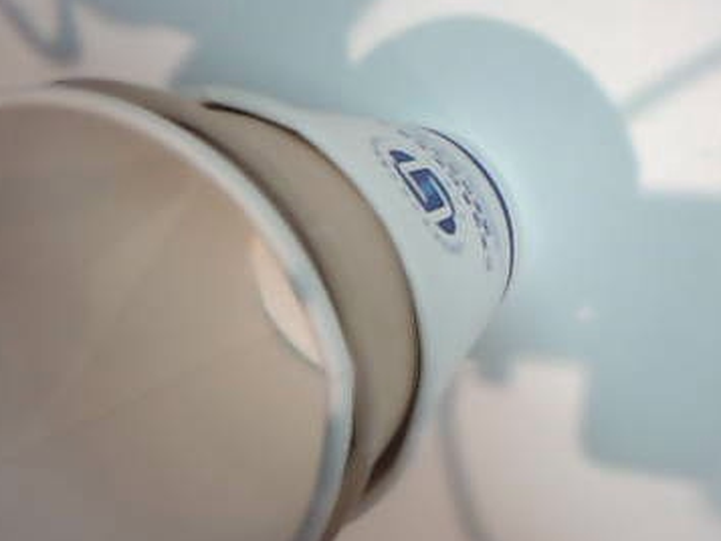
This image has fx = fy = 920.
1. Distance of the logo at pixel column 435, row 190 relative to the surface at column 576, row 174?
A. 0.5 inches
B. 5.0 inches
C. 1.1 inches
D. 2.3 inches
D.
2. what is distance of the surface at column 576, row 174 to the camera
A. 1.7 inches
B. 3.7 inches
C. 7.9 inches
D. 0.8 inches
C.
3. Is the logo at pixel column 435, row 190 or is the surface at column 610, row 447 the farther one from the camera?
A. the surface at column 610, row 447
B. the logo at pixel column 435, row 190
A.
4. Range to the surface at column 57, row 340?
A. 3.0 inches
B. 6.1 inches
B.
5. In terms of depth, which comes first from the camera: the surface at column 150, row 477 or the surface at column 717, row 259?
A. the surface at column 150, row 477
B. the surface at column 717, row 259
A.
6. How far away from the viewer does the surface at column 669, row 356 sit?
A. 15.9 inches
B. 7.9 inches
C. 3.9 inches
B.
